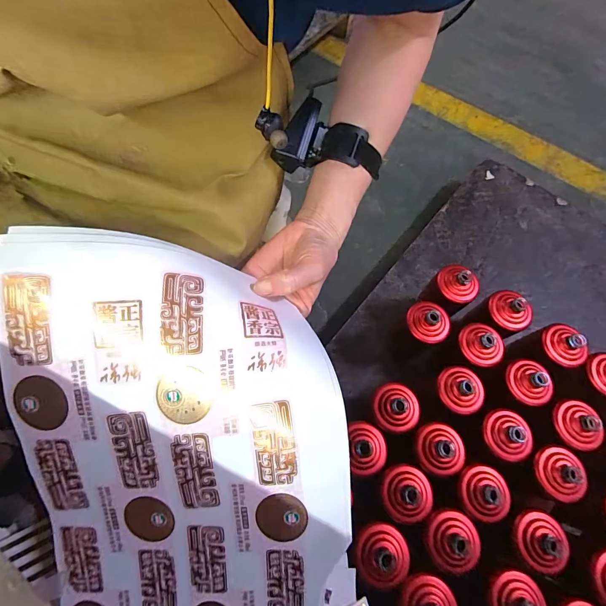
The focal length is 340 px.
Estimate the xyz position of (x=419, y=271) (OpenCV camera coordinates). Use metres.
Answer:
(0.293, -0.080, 0.844)

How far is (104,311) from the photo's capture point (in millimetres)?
229

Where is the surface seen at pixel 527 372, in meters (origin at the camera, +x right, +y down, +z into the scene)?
(0.398, 0.124, 0.596)

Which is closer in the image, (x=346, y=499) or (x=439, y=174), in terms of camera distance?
(x=346, y=499)

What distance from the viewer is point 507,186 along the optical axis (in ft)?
3.01

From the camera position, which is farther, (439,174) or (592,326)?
(439,174)

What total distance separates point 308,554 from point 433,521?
0.36 m

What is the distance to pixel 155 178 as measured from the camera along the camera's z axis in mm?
270

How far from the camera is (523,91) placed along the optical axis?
124.2 centimetres

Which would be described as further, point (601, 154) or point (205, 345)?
point (601, 154)

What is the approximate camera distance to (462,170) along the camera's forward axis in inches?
42.60

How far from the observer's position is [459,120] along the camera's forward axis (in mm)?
1173

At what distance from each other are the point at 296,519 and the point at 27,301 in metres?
0.24

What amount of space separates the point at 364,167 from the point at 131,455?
31.5 centimetres

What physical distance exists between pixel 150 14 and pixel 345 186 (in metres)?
0.21

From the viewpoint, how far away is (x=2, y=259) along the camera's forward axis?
0.732ft

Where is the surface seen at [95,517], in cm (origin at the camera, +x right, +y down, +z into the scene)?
(-15.7, 16.3, 25.5)

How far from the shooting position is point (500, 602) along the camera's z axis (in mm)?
479

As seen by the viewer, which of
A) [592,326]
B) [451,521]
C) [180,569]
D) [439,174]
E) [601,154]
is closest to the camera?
[180,569]

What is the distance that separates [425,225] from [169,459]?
0.86 metres

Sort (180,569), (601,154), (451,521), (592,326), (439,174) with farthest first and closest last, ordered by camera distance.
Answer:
1. (601,154)
2. (439,174)
3. (592,326)
4. (451,521)
5. (180,569)

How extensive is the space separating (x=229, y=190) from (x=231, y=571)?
312mm

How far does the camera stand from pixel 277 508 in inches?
9.70
